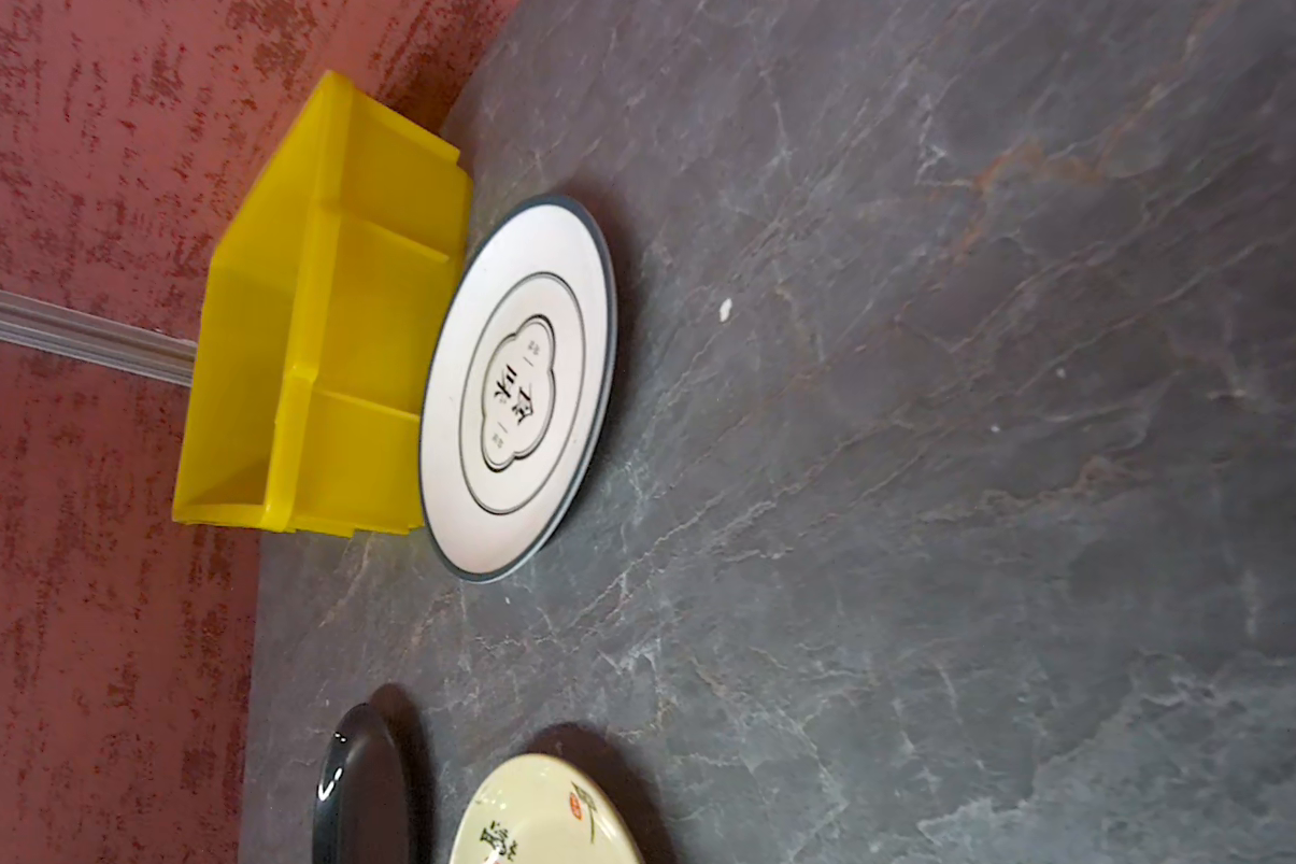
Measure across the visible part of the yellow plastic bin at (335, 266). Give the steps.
Physical span ≈ 23.7 cm
Edge pixels: (294, 529), (363, 94)
Span in the image = √((363 - 294)² + (529 - 94)²) = 440 px
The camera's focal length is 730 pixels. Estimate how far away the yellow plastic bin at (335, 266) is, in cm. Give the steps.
Depth = focal length · physical span / span in the image = 730 · 23.7 / 440 = 39.3 cm
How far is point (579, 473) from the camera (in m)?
0.303
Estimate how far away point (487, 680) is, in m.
0.375
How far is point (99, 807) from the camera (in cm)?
69.1
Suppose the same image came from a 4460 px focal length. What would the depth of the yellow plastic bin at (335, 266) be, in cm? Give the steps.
Depth = focal length · physical span / span in the image = 4460 · 23.7 / 440 = 240.2 cm
